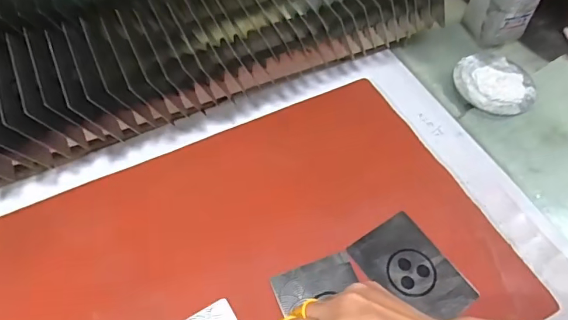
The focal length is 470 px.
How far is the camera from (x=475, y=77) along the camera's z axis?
49.1cm

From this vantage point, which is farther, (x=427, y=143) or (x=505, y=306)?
(x=427, y=143)

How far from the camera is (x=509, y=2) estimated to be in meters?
0.469

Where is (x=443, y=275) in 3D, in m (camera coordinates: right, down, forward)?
(0.122, 0.088, 0.355)

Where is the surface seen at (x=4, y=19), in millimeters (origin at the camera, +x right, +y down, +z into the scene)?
(-220, -111, 375)

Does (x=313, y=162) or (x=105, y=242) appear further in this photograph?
(x=313, y=162)

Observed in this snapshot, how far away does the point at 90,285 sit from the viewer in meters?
0.340

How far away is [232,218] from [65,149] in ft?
0.468

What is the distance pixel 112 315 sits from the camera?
328 millimetres

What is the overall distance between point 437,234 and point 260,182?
0.506 ft

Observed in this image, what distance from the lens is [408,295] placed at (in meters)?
0.344

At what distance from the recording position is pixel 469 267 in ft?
1.184

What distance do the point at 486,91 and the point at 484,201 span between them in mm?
135

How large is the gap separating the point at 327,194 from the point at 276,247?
6.6cm

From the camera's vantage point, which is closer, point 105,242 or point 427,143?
point 105,242

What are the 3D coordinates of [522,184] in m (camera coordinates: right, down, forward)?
(0.220, 0.022, 0.424)

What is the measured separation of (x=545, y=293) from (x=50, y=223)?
385 millimetres

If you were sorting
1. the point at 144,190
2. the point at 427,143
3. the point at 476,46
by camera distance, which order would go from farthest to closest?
the point at 476,46 > the point at 427,143 > the point at 144,190

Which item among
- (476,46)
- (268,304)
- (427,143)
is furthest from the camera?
(476,46)

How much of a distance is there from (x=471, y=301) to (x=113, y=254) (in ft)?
0.884

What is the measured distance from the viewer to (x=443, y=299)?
1.128 ft

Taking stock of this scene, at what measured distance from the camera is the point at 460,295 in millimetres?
348

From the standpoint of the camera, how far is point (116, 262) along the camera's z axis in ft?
1.142
